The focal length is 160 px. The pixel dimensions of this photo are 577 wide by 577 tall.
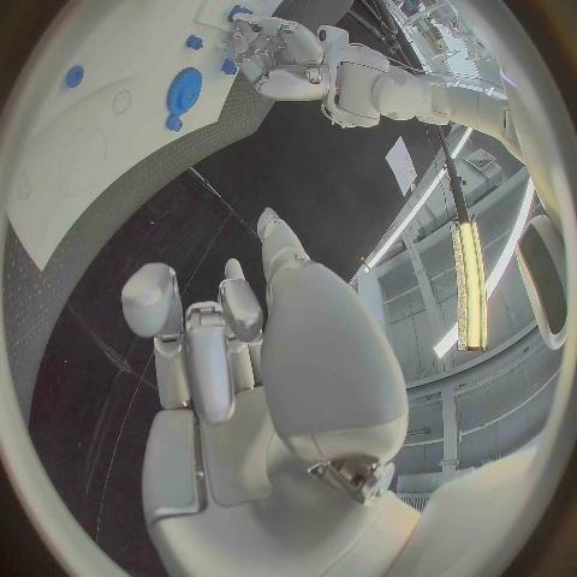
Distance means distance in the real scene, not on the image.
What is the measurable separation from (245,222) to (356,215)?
0.78 m

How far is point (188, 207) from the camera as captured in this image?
0.76 m

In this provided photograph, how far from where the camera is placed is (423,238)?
2.47 m

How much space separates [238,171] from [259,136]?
214 millimetres

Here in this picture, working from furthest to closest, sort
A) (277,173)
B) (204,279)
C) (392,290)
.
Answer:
(392,290) > (277,173) > (204,279)

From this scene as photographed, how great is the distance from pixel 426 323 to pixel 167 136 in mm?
3249

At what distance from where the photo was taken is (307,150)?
34.00 inches

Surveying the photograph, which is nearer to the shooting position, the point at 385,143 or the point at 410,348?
the point at 385,143

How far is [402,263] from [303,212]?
109.65 inches

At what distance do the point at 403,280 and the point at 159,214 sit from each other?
351.2cm

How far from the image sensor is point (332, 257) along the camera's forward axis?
3.954ft

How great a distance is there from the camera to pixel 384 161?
883 millimetres

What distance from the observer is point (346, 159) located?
887 millimetres

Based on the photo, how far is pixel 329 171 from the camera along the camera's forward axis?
925 mm

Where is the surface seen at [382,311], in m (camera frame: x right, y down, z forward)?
(1.849, 0.357, 2.669)

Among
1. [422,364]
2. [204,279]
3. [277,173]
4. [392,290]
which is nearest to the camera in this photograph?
[204,279]

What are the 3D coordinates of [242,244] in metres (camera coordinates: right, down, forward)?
(-0.251, -0.213, 0.964)

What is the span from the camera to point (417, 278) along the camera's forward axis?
1916mm

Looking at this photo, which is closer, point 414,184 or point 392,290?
point 414,184

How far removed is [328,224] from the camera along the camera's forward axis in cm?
108.8

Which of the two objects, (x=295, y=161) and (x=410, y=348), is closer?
(x=295, y=161)

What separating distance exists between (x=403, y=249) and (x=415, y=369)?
73.71 inches

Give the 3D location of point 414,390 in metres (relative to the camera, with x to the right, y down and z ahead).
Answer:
(1.469, 0.919, 1.330)
